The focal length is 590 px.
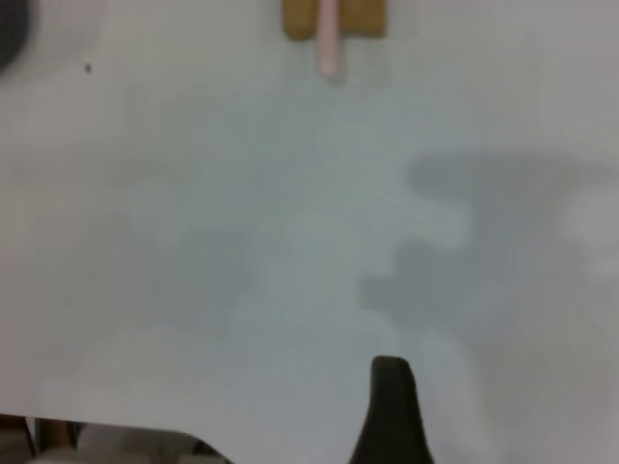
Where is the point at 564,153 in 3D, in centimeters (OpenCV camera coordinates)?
(15.7, -5.1, 35.9)

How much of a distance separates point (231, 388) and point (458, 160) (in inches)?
8.14

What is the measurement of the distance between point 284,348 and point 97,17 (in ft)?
0.82

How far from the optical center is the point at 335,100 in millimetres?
374

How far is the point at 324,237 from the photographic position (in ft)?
1.24

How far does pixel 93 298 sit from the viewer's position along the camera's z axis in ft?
1.30

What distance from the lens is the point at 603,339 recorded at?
35.9cm

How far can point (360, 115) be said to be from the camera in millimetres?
373

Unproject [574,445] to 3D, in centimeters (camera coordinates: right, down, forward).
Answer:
(16.5, 12.8, 36.5)

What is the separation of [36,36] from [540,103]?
12.90 inches

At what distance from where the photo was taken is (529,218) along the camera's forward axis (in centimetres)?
36.2

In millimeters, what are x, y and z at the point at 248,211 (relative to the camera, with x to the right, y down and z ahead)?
(-37, -17, 382)

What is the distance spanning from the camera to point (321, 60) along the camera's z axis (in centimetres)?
36.0

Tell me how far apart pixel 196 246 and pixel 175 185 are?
43 millimetres

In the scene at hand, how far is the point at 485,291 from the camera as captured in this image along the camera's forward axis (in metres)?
0.37

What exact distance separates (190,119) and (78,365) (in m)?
0.18

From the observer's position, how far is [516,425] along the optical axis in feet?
1.21

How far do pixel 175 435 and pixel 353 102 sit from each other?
0.25 metres
